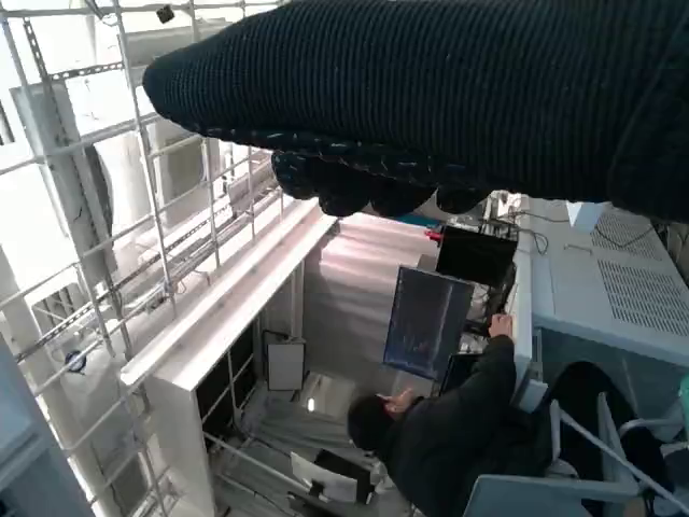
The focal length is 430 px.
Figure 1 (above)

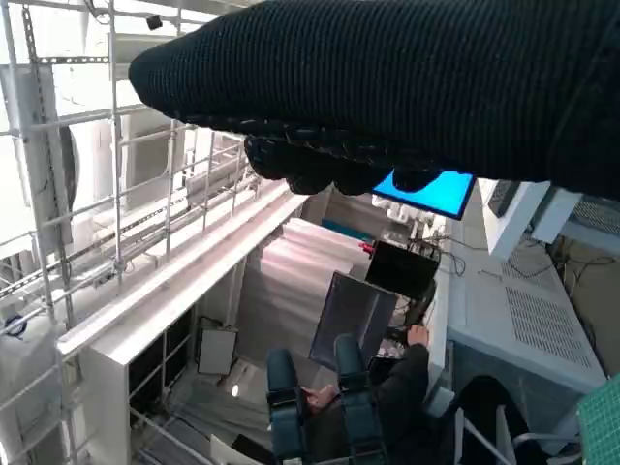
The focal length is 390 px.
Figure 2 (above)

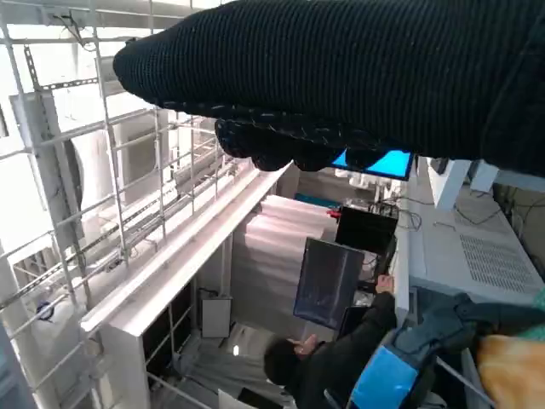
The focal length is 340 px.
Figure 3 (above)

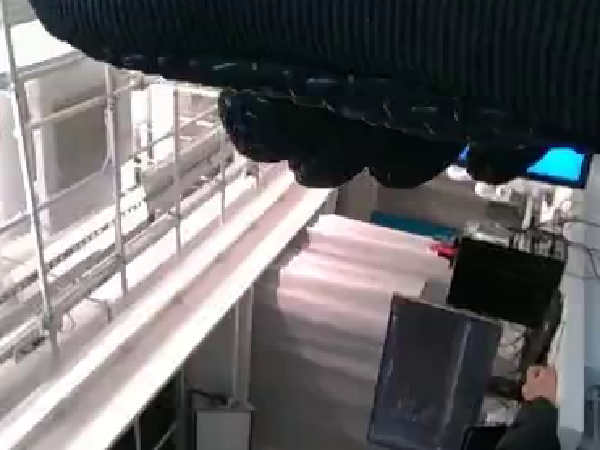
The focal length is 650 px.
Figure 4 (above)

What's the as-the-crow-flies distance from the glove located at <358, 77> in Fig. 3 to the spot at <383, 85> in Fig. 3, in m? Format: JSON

{"estimate_m": 0.005}

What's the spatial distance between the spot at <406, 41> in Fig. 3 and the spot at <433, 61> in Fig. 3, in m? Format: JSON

{"estimate_m": 0.006}

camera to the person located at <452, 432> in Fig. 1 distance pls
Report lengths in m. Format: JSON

{"estimate_m": 1.135}

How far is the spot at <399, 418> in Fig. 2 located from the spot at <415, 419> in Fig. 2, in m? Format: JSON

{"estimate_m": 0.164}

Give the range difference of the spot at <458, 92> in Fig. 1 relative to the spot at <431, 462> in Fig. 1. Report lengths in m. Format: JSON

{"estimate_m": -1.078}

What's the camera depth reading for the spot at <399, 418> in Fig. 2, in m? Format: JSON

{"estimate_m": 1.287}

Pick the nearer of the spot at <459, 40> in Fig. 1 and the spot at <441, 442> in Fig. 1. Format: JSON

{"estimate": "spot at <459, 40> in Fig. 1"}

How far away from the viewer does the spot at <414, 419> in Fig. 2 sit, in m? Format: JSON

{"estimate_m": 1.407}

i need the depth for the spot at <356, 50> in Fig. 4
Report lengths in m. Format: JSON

{"estimate_m": 0.070}

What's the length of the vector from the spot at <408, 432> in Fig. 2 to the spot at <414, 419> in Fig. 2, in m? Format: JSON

{"estimate_m": 0.070}

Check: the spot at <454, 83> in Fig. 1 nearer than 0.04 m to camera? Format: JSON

{"estimate": false}

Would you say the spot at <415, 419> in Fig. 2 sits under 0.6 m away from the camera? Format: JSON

{"estimate": false}

